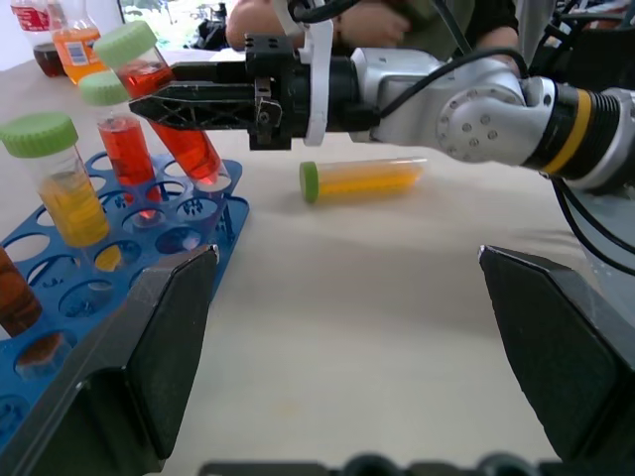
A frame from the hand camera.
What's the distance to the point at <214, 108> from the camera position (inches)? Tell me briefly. In this image, the depth of the point at <214, 108> is roughly 9.4 in.
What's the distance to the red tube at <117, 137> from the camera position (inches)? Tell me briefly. In this image, the depth of the red tube at <117, 137> is roughly 11.2 in.
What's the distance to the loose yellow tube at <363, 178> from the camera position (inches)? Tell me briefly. In this image, the depth of the loose yellow tube at <363, 178> is roughly 14.3 in.
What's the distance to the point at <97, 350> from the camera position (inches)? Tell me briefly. In this image, the depth of the point at <97, 350> is roughly 2.4 in.
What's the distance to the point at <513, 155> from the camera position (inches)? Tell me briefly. In this image, the depth of the point at <513, 155> is roughly 10.0 in.
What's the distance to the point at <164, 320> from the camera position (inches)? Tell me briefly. In this image, the depth of the point at <164, 320> is roughly 2.7 in.
